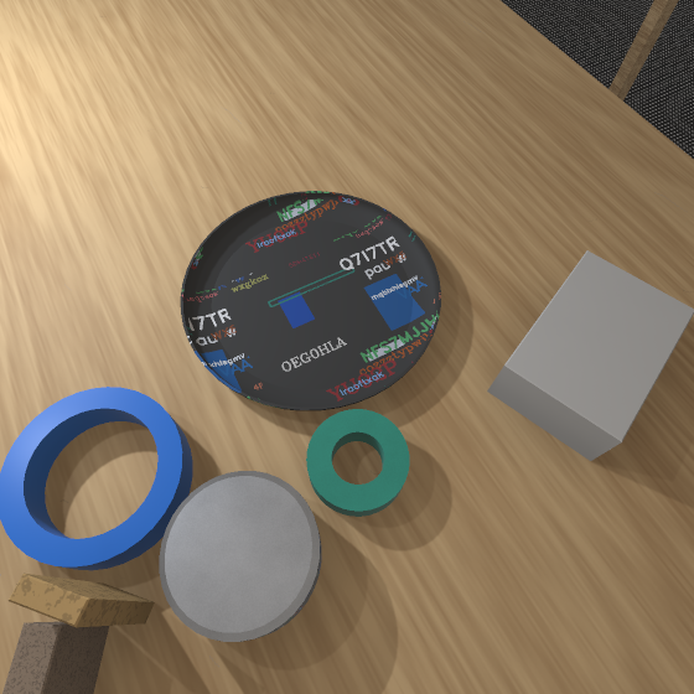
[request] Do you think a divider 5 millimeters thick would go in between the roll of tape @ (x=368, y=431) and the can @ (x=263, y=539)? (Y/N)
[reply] Y.
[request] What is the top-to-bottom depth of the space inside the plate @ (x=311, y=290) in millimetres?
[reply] About 13 millimeters.
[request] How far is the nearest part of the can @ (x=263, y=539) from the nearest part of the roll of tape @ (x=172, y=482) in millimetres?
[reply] About 7 millimeters.
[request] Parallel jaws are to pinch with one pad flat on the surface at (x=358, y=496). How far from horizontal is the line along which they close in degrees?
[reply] About 90 deg.
